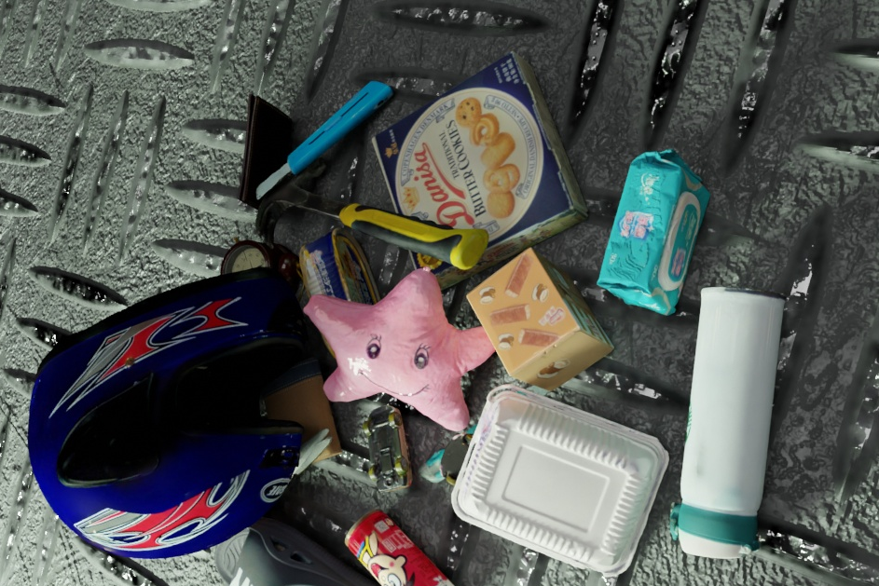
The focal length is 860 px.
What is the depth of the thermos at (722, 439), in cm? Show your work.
Edge pixels: (742, 290), (713, 557)
Real size across the view ≈ 22.6 cm
Size in pixels = √((742 − 713)² + (557 − 290)²) = 269 px
Depth = focal length × real size ÷ size in pixels = 860 × 22.6 ÷ 269 = 72.3 cm
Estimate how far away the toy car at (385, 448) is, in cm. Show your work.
Edge pixels: (379, 406), (394, 490)
Real size across the view ≈ 9.1 cm
Size in pixels = √((394 − 379)² + (490 − 406)²) = 85 px
Depth = focal length × real size ÷ size in pixels = 860 × 9.1 ÷ 85 = 92.1 cm
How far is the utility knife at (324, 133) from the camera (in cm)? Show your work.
Edge pixels: (257, 199), (386, 84)
Real size across the view ≈ 19.5 cm
Size in pixels = √((386 − 257)² + (199 − 84)²) = 173 px
Depth = focal length × real size ÷ size in pixels = 860 × 19.5 ÷ 173 = 96.9 cm
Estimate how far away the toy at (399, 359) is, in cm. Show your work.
Edge pixels: (330, 349), (494, 349)
Real size across the view ≈ 16.1 cm
Size in pixels = 494 − 330 = 164 px
Depth = focal length × real size ÷ size in pixels = 860 × 16.1 ÷ 164 = 84.4 cm
